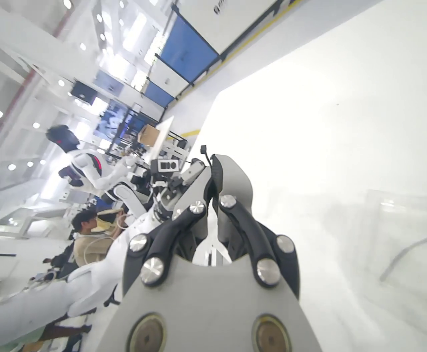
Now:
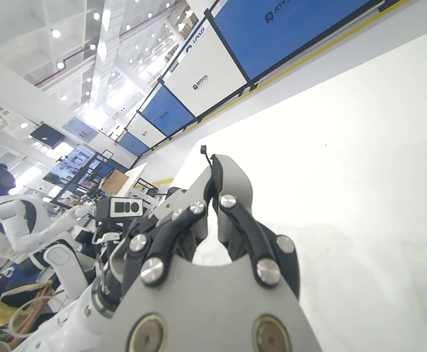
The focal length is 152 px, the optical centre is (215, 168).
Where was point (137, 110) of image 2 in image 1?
[155, 54]
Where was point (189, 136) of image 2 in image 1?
[213, 80]
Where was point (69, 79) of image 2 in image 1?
[81, 23]
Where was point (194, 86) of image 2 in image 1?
[216, 9]
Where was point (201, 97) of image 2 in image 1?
[224, 24]
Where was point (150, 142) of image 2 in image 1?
[174, 91]
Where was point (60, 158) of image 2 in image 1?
[100, 114]
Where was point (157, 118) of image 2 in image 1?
[177, 60]
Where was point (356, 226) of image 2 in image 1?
[331, 182]
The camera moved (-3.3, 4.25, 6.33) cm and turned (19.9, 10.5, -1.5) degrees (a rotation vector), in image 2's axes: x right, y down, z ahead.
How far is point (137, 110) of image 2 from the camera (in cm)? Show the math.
Match in image 1: (155, 54)
Lens distortion: small
Corrected for the turn = (155, 54) rotated by (-19.9, -10.5, 1.5) degrees = (136, 114)
Disparity in y = 114 − 110 = 4 px, too small to triangulate
Estimated depth ≈ 321.7 cm
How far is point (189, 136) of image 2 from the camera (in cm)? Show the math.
Match in image 1: (213, 80)
Lens distortion: small
Corrected for the turn = (213, 80) rotated by (-19.9, -10.5, 1.5) degrees = (188, 140)
Disparity in y = 140 − 136 = 4 px, too small to triangulate
Estimated depth ≈ 277.8 cm
